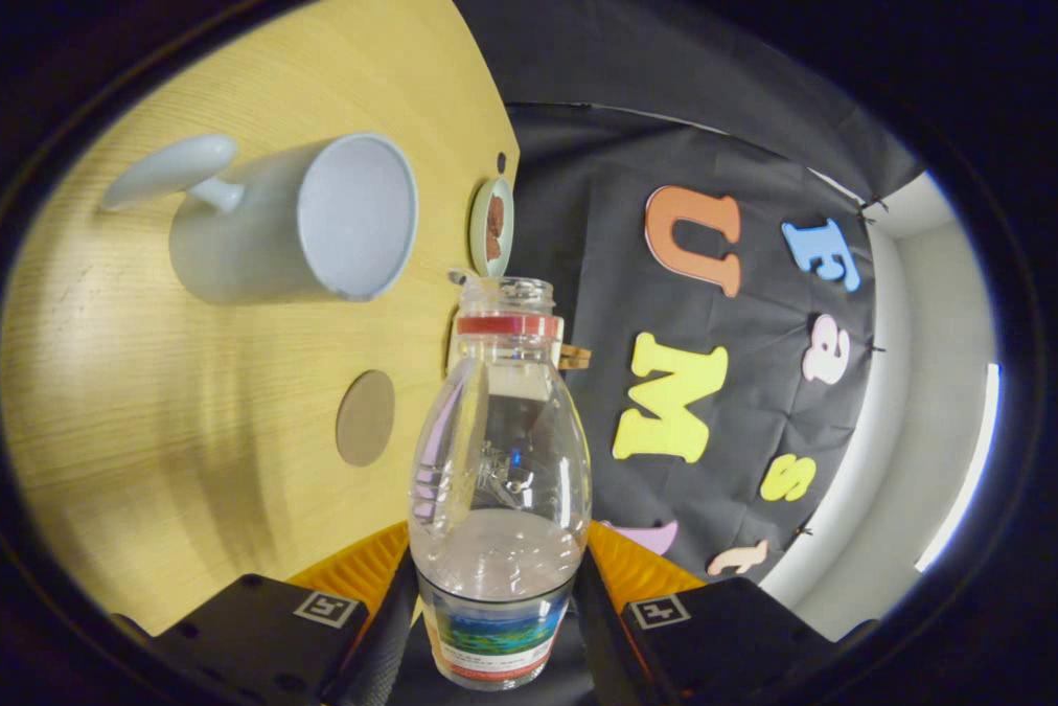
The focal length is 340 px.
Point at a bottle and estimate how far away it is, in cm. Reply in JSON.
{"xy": [499, 495], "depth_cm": 9.4}
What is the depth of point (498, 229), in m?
0.565
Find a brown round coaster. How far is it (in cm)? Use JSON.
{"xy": [364, 430], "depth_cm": 36.0}
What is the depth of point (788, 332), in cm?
72.5
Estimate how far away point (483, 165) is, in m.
0.448
